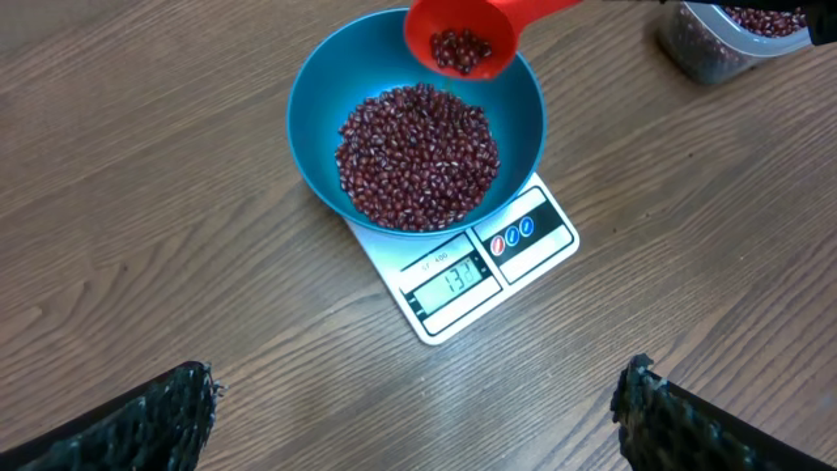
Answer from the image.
- fingertip line-up move for the light blue bowl at pixel x=361, y=63: Left 1.8 inches, up 1.9 inches
- side offset from the fingertips to the orange-red scoop at pixel x=495, y=18: Right 1.6 inches
- Tool tip up/down in camera frame to the orange-red scoop at pixel x=495, y=18: Up
- side shift to align with the white scale at pixel x=454, y=274: Right 1.1 inches
